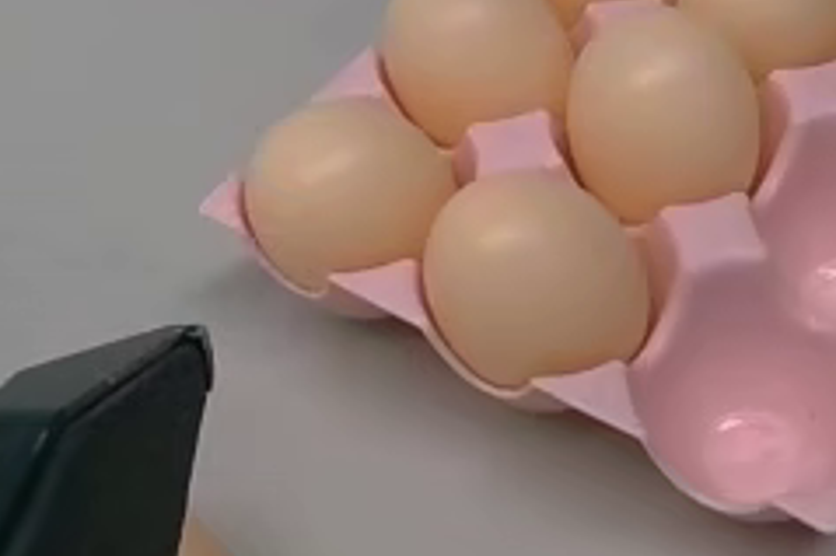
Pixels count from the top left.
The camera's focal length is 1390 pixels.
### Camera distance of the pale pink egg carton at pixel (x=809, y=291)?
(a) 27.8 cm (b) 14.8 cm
a

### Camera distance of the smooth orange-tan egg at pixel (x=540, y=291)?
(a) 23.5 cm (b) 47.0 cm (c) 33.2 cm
a

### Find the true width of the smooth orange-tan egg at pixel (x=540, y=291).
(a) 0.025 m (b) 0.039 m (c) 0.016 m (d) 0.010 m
b

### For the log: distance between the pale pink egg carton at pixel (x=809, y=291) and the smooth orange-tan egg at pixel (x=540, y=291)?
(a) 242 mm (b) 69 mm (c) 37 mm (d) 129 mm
b

